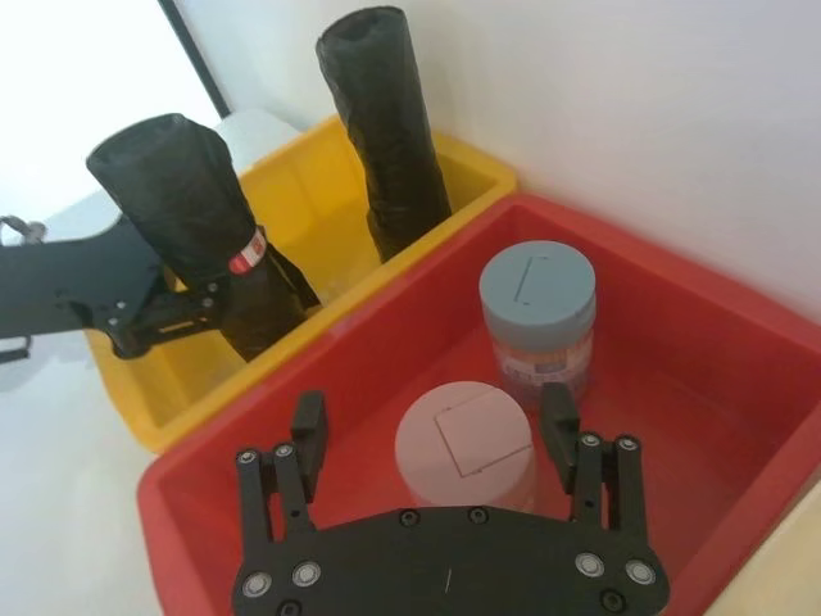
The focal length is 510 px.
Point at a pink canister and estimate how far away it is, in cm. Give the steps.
Pixel: (465, 451)
Edge pixels: (395, 445), (533, 445)
Apparent span = 533 − 395 = 138 px
Real span ≈ 4.9 cm
Depth = focal length × real span ÷ apparent span = 510 × 4.9 ÷ 138 = 18.1 cm
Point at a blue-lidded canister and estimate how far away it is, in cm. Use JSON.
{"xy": [539, 313], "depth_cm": 20.7}
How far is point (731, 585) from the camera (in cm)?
13.7
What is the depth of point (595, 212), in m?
0.27
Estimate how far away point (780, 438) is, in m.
0.22
